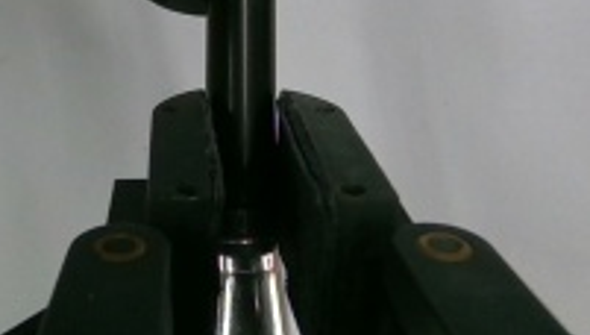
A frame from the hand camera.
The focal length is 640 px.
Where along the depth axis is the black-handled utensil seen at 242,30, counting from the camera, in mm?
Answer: 87
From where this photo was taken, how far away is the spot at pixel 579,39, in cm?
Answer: 21
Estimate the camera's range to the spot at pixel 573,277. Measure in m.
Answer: 0.22
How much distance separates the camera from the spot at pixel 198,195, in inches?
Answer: 3
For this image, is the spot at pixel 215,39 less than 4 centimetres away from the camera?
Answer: No.
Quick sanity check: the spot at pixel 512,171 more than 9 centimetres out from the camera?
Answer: Yes.
